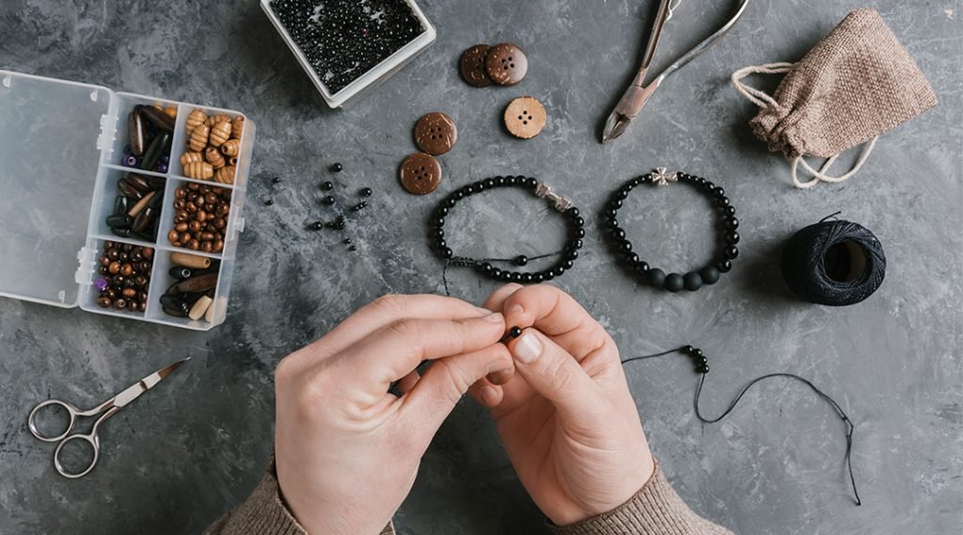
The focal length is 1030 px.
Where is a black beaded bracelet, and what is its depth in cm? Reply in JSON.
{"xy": [521, 259], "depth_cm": 53.0}
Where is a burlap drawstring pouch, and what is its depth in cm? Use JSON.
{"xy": [838, 95], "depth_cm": 52.7}
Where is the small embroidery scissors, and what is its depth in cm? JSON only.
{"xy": [90, 413], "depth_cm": 53.3}
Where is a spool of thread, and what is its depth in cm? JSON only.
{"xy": [834, 262], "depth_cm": 53.2}
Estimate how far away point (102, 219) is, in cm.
53.0
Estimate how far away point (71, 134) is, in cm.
54.7
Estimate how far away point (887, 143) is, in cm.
53.9
